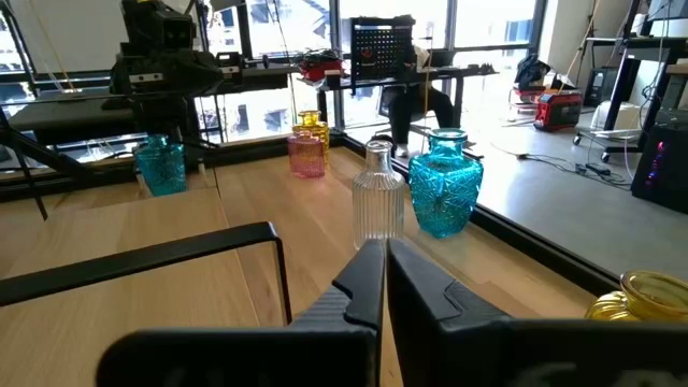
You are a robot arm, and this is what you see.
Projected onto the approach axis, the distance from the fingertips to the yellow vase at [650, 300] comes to 5.6 cm.
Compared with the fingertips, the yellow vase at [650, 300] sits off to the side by 14.7 cm right.
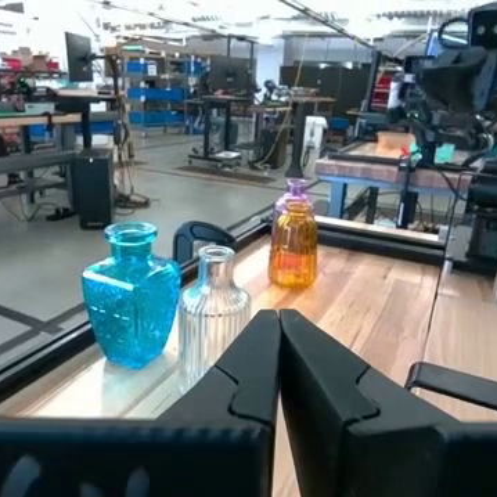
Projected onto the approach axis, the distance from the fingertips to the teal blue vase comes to 25.4 cm.
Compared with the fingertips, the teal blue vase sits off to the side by 10.6 cm left.
